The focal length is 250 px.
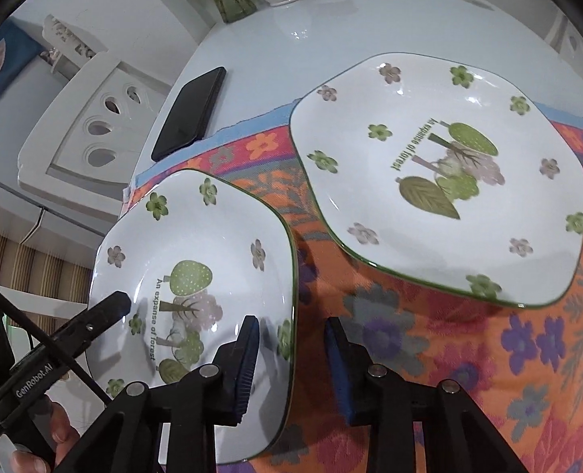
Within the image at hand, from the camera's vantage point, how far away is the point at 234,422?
0.191ft

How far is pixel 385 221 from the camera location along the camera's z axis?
113mm

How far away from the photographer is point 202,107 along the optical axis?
24.9cm

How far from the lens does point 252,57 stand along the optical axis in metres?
0.284

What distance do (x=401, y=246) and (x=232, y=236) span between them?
3.69 inches

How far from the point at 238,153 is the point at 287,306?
140 millimetres

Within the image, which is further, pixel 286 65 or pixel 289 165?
pixel 286 65

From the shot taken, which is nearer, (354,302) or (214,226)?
(354,302)

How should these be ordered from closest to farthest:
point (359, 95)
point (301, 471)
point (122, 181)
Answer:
point (301, 471), point (359, 95), point (122, 181)

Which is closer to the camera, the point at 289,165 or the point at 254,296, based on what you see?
the point at 254,296

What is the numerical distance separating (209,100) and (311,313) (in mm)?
267

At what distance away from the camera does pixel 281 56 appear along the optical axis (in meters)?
0.259

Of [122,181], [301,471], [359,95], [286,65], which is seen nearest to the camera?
[301,471]

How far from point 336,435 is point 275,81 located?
312mm

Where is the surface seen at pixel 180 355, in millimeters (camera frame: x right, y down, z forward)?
(-73, 77, 137)

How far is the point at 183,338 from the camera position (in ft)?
0.460

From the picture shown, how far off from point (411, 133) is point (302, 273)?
4.62 inches

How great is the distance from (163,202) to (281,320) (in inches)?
4.88

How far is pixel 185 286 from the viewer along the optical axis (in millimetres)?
154

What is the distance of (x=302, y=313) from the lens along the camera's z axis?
12.6 cm

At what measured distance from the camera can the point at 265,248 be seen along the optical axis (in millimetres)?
120

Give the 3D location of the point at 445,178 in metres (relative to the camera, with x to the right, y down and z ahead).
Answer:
(0.090, -0.036, 0.122)

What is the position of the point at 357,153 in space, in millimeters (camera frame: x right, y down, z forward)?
(41, -52, 144)
